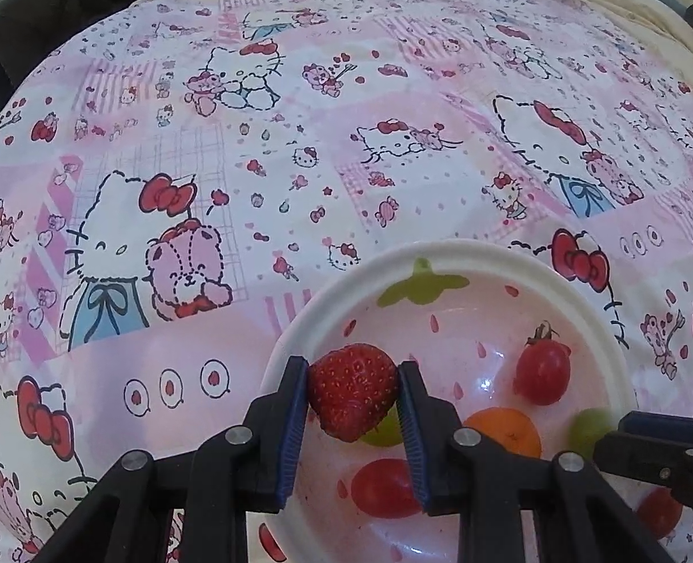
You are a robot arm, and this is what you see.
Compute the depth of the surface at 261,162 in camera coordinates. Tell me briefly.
The surface at 261,162 sits about 0.218 meters away.
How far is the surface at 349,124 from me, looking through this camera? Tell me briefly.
That's 0.246 meters.
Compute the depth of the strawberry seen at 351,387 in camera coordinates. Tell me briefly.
Roughly 0.102 meters from the viewpoint.
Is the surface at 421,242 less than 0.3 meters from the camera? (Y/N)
Y
